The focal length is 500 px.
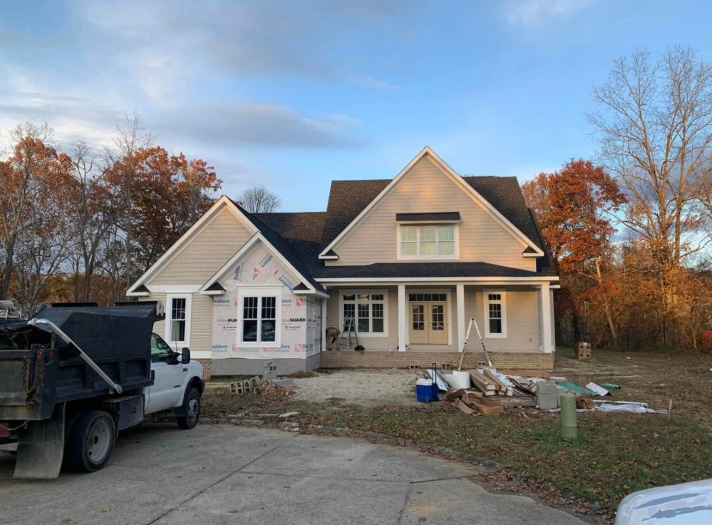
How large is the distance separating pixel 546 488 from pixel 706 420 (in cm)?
589

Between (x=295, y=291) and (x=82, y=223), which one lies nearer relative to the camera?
(x=295, y=291)

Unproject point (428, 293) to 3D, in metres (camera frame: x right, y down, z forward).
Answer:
(3.09, 1.33, 21.28)

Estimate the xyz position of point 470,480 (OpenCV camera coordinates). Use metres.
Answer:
(1.42, 2.70, 6.19)

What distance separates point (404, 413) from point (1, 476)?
680 centimetres

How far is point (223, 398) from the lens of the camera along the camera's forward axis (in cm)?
1256

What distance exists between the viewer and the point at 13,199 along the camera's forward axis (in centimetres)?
2736

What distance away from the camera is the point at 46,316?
659cm

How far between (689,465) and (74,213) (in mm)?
32508

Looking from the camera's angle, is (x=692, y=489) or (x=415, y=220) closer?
(x=692, y=489)

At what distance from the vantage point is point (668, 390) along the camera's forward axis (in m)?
13.5

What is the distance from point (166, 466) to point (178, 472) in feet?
1.20

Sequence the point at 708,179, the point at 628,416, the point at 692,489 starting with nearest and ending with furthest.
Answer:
1. the point at 692,489
2. the point at 628,416
3. the point at 708,179

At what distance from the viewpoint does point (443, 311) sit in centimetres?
2131

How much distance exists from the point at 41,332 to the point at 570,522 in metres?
6.16

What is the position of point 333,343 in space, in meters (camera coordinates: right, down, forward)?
(-0.94, 3.37, 20.70)

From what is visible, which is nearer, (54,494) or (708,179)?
(54,494)

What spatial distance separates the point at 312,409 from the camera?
35.9ft

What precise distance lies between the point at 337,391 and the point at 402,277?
6668mm

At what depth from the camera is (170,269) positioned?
19.1 m

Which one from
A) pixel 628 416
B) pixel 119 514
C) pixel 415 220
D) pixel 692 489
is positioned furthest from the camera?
pixel 415 220

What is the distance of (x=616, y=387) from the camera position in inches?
518

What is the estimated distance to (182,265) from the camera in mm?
19078
